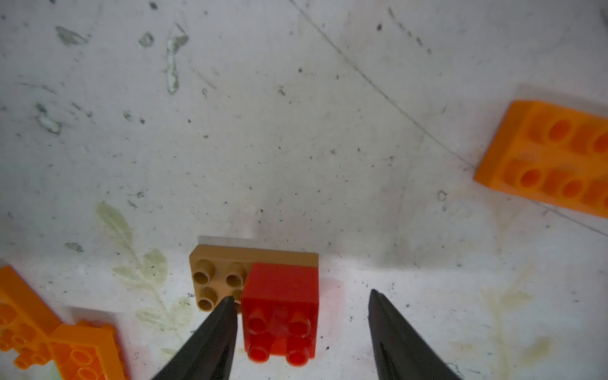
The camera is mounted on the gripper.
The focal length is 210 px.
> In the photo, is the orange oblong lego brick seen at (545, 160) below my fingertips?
No.
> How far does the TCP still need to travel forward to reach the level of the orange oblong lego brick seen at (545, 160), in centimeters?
1.2 centimeters from the fingertips.
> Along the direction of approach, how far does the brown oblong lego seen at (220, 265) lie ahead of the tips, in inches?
About 0.5 inches along the axis.
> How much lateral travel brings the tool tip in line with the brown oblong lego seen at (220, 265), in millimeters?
About 40 millimeters left, I think.
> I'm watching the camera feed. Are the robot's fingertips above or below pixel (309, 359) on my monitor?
The robot's fingertips appear above pixel (309, 359) in the photo.
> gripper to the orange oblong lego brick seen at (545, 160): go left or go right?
Right.
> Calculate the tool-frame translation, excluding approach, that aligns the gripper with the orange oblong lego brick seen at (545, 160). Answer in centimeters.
Go 9.0 centimeters right and 6.1 centimeters up.
